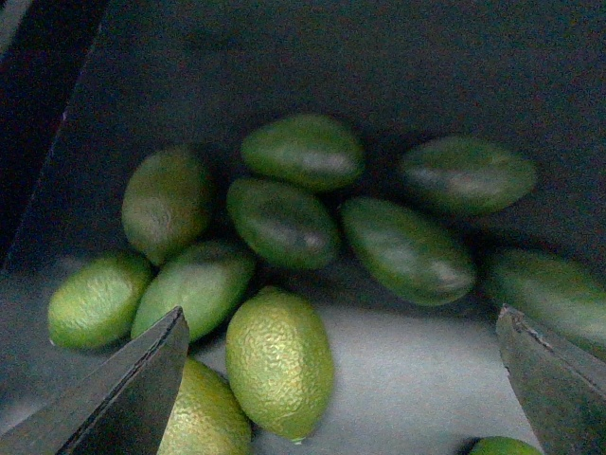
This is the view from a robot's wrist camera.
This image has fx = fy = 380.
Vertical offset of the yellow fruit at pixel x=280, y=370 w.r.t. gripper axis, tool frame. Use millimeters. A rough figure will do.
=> Move 95 mm down.
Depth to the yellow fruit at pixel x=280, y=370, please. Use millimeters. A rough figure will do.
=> Looks like 202 mm.
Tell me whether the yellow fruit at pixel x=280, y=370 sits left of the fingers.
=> Yes.
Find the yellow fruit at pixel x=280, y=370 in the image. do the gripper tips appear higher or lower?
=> In the image, the gripper tips appear higher than the yellow fruit at pixel x=280, y=370.
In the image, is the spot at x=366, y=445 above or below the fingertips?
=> In the image, the spot at x=366, y=445 is below the fingertips.
